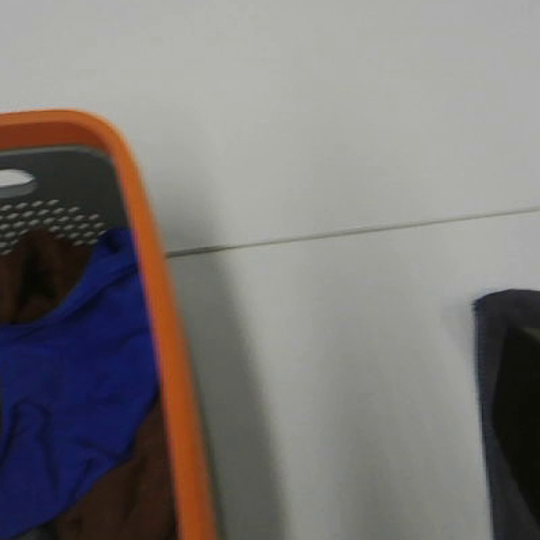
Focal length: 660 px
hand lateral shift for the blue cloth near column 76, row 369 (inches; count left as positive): +4.3
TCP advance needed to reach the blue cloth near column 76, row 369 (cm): 27.7
